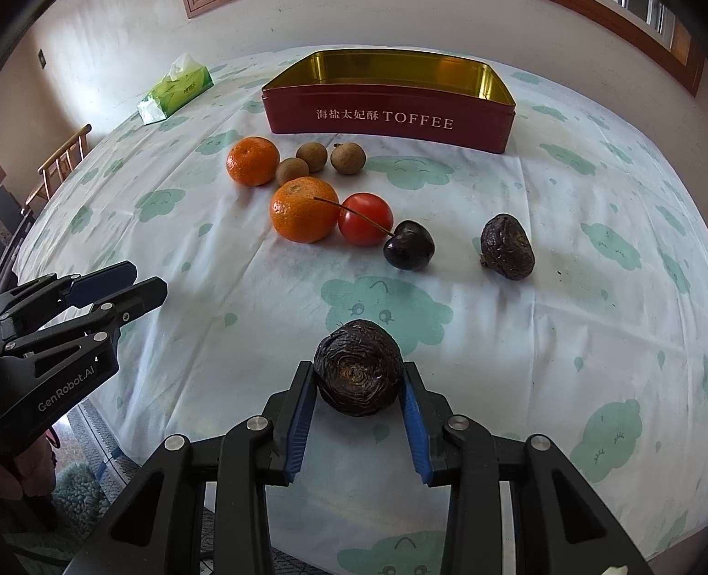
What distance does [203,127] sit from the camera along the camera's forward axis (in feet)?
0.96

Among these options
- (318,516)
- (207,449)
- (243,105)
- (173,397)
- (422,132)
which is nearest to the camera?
(207,449)

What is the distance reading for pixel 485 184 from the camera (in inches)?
7.48

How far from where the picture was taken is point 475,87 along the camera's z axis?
0.929 ft

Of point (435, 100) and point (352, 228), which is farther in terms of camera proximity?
point (435, 100)

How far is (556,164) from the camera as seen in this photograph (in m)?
0.21

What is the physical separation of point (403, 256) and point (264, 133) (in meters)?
0.22

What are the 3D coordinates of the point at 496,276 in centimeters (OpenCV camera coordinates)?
(8.3, -0.7, 15.0)

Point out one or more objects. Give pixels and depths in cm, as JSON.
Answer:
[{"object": "tomato", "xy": [361, 231], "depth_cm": 15.1}, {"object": "wrinkly dark fruit", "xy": [506, 247], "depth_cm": 13.1}, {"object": "dark cherry", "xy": [408, 245], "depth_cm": 14.1}, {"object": "red TOFFEE tin", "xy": [389, 111], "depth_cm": 20.7}]

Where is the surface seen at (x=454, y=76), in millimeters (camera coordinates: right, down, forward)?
(131, -281, 279)

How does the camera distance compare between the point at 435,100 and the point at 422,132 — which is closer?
the point at 435,100

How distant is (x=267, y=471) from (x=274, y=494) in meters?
0.06

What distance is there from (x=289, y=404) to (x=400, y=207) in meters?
0.14

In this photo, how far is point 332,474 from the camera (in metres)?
0.10

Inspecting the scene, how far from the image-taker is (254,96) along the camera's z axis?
1.052 feet

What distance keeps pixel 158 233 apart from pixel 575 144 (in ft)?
1.49

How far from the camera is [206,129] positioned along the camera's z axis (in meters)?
0.28

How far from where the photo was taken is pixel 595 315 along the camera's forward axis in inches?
5.13
